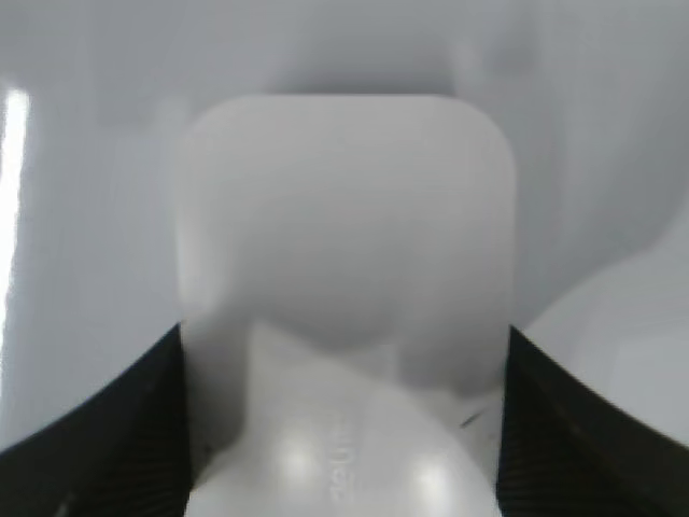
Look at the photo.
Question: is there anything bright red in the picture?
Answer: no, there's nothing bright red in view.

Question: I'd like to know the distance between point (x=218, y=257) and the spot near (x=345, y=248). (Unit: millimeters) Tell me briefly.
Answer: About 23 mm, straight-line.

Question: Give me the depth of point (x=209, y=277). (Unit: millimeters) Tell me briefly.
Answer: About 96 mm from the camera.

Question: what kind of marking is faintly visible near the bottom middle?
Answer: faint, blurry lettering turned sideways

Question: Give me the range from the camera to the spot near (x=345, y=248). (Unit: millimeters) Tell me briefly.
Answer: It's 95 mm away.

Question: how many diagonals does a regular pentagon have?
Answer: a regular pentagon has five diagonals.

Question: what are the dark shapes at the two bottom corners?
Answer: they look like parts of the gripper holding the camera.

Question: How far is point (x=326, y=303) from me, looking through this camera, in millimeters? Tell me briefly.
Answer: Its depth is about 96 mm.

